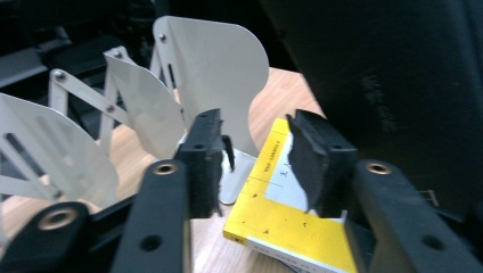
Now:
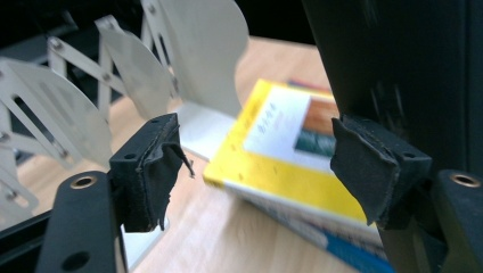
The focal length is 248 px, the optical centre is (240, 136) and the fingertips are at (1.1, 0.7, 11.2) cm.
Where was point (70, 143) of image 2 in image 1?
[65, 182]
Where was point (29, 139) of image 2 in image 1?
[19, 180]
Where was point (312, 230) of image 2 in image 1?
out of view
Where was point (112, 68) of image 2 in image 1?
[116, 99]
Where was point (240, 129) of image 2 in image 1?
[261, 173]
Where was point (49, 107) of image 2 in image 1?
[46, 145]
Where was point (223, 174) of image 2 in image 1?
[246, 228]
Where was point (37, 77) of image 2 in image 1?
[36, 115]
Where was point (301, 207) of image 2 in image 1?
out of view
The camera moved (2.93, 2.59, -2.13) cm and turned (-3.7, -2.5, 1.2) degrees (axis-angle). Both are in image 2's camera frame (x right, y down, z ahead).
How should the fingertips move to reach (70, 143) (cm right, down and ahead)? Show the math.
Match in image 1: (65, 182)
Lens distortion: small
With the camera's turn undone = (65, 182) rotated by (3.7, 2.5, -1.2) degrees = (83, 168)
Parallax in y = 168 - 143 = 25 px
Pixels from centre = 168 - 136 = 32 px
Depth = (focal length * move down - pixels from centre * move ahead) / parallax = (248 * 2.59 - 32 * (-2.13)) / 25 = (642.32 - (-68.16)) / 25 = 710.48 / 25 = 28.4 cm
Right of the camera: about -19.8 cm
Down from the camera: about 0.9 cm
From the fingertips = (right, down, depth) - fingertips = (-19.8, 0.9, 28.4) - (1.1, 0.7, 11.2) = (-20.9, 0.2, 17.2) cm
Between the fingers? no
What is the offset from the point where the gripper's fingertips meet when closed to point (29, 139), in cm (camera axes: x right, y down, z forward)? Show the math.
Match in image 1: (19, 180)
Lens distortion: small
With the camera's turn undone = (19, 180) rotated by (3.7, 2.5, -1.2) degrees = (40, 167)
Parallax in y = 167 - 139 = 28 px
Pixels from centre = 167 - 136 = 31 px
Depth = (focal length * move down - pixels from centre * move ahead) / parallax = (248 * 2.59 - 31 * (-2.13)) / 28 = (642.32 - (-66.03)) / 28 = 708.35 / 28 = 25.3 cm
Right of the camera: about -21.9 cm
Down from the camera: about 0.3 cm
From the fingertips = (right, down, depth) - fingertips = (-21.9, 0.3, 25.3) - (1.1, 0.7, 11.2) = (-23.0, -0.4, 14.1) cm
Between the fingers? no
